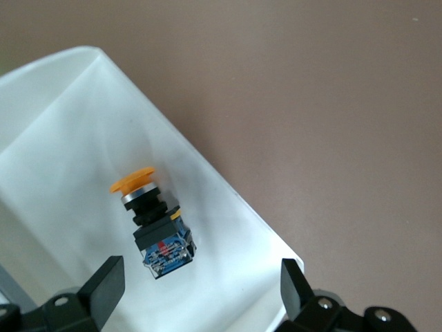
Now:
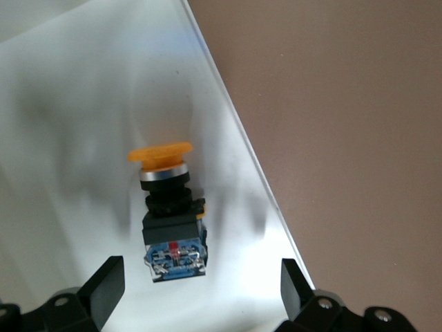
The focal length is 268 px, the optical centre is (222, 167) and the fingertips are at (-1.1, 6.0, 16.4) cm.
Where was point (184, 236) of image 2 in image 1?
[165, 235]
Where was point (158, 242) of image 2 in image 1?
[149, 246]
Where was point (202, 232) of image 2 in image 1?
[183, 229]
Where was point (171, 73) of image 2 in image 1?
[127, 123]
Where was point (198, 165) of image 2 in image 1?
[167, 181]
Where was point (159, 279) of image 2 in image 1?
[159, 275]
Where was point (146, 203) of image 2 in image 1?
[133, 220]
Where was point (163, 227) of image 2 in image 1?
[148, 233]
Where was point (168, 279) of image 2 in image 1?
[166, 273]
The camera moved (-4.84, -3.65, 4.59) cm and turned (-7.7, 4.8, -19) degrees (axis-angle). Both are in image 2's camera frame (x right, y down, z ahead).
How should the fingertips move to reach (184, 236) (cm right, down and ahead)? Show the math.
Same point in image 1: (165, 235)
Lens distortion: small
Corrected for the turn = (165, 235) rotated by (7.7, -4.8, 19) degrees = (129, 174)
Shift in y = 174 - 236 = -62 px
Pixels from centre = 174 - 167 = 7 px
Depth = (focal length * move down - pixels from centre * move ahead) / shift = (268 * (-3.65) - 7 * 4.59) / (-62) = (-978.2 - 32.13) / (-62) = -1010.33 / (-62) = 16.3 cm
Right of the camera = (x - centre x) * depth / focal length = (184 - 222) * 16.3 / 268 = -2.3 cm
Down from the camera = (y - centre y) * depth / focal length = (236 - 167) * 16.3 / 268 = 4.2 cm
Offset = (right, down, depth) - fingertips = (-2.3, 4.2, 16.3) - (-1.1, 6.0, 16.4) = (-1.2, -1.8, -0.1) cm
Is that point where the fingertips would close? maybe
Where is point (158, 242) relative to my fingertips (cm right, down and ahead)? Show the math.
Same point in image 1: (149, 246)
Lens distortion: small
Corrected for the turn = (149, 246) rotated by (7.7, -4.8, 19) degrees = (110, 179)
Shift in y = 179 - 242 = -63 px
Pixels from centre = 179 - 167 = 12 px
Depth = (focal length * move down - pixels from centre * move ahead) / shift = (268 * (-3.65) - 12 * 4.59) / (-63) = (-978.2 - 55.08) / (-63) = -1033.28 / (-63) = 16.4 cm
Right of the camera = (x - centre x) * depth / focal length = (158 - 222) * 16.4 / 268 = -3.9 cm
Down from the camera = (y - centre y) * depth / focal length = (242 - 167) * 16.4 / 268 = 4.6 cm
Offset = (right, down, depth) - fingertips = (-3.9, 4.6, 16.4) - (-1.1, 6.0, 16.4) = (-2.8, -1.4, 0.0) cm
Is that point where the fingertips would close? maybe
